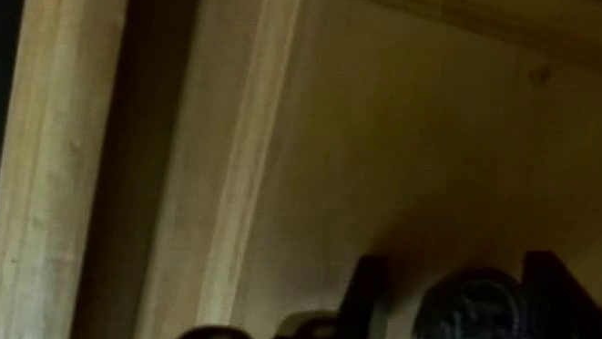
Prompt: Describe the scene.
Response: A dim, blurry close-up shows a tan wooden panel with lighter wooden strips running at a slant on the left and a dark band between them. Black shapes, probably parts of the gripper, stick up along the bottom edge and cast a soft shadow on the panel.

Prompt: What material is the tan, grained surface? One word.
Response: Wood

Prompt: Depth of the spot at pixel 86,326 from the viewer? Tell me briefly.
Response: 14.8 centimeters.

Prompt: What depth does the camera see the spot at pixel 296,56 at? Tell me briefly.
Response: 14.9 centimeters from the camera.

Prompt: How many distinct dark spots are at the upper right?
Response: Just one

